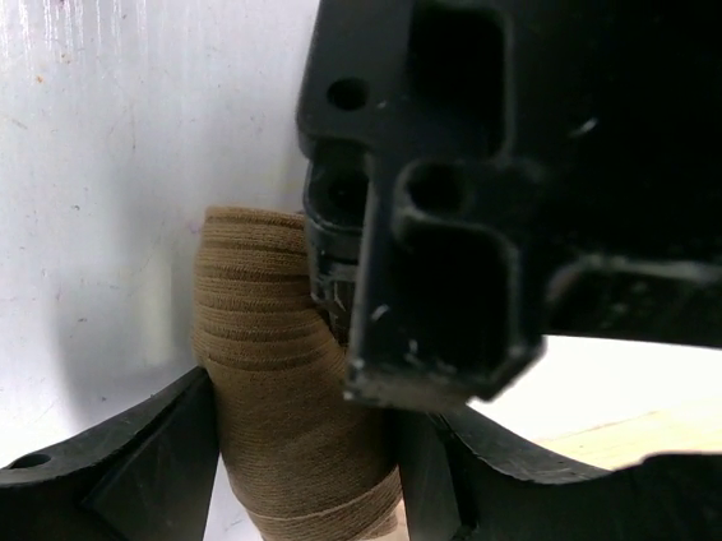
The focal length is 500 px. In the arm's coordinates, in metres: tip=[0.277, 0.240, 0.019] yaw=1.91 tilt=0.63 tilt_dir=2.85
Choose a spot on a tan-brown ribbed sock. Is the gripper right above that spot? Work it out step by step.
Tan-brown ribbed sock: pixel (306, 453)
Going straight down, the gripper lands at: (306, 365)
Gap right in the image ≈ -0.011 m
Gap up in the image ≈ -0.005 m
Image right, in the arm's axes = (cos(yaw), sin(yaw)) = (cos(1.91), sin(1.91)) = (-0.333, 0.943)
Image up, in the arm's axes = (-sin(yaw), cos(yaw)) = (-0.943, -0.333)
Move = gap right × image right + gap up × image up = -0.011 × (-0.333, 0.943) + (-0.005) × (-0.943, -0.333) = (0.008, -0.009) m
Goal = tip + move = (0.277, 0.240) + (0.008, -0.009) = (0.285, 0.231) m
Length of the move = √(0.008² + (-0.009)²) = 0.012 m
Lined up (within 0.02 m)? 0.012 < 0.02, so yes
